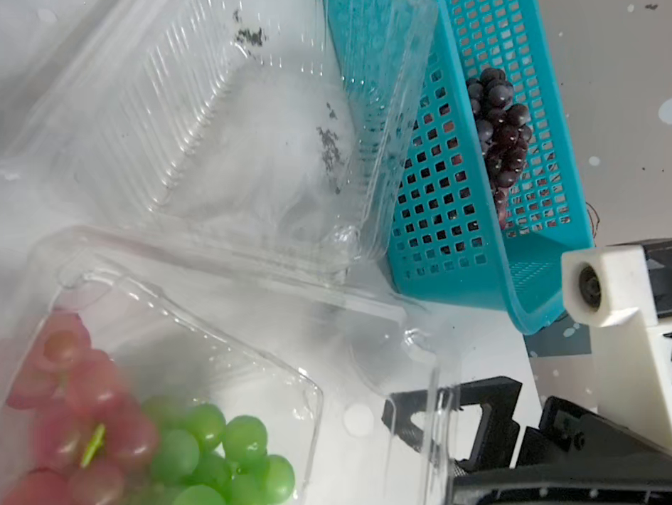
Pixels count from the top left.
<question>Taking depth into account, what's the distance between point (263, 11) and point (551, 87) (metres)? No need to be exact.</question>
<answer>They're about 0.31 m apart.</answer>
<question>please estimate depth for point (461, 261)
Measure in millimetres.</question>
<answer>Roughly 330 mm from the viewpoint.</answer>
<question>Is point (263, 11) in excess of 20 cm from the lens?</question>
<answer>yes</answer>
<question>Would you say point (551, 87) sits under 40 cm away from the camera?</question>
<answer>no</answer>
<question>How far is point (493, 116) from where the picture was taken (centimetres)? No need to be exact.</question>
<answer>About 44 cm.</answer>
